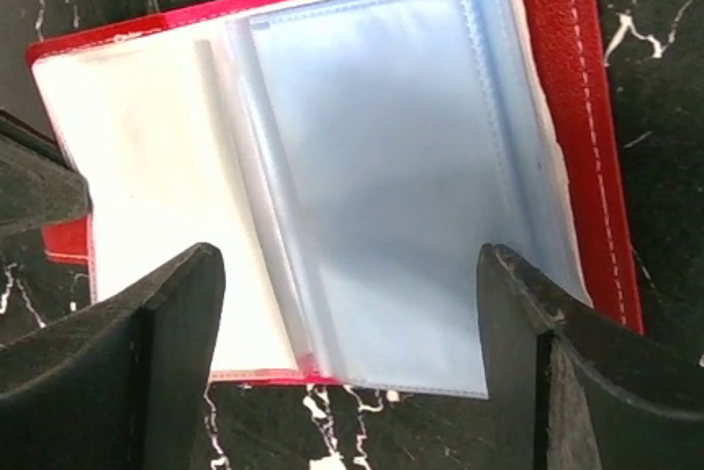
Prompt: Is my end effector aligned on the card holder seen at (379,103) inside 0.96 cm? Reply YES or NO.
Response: NO.

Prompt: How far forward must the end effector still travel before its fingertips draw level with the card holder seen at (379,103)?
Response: Approx. 2.6 cm.

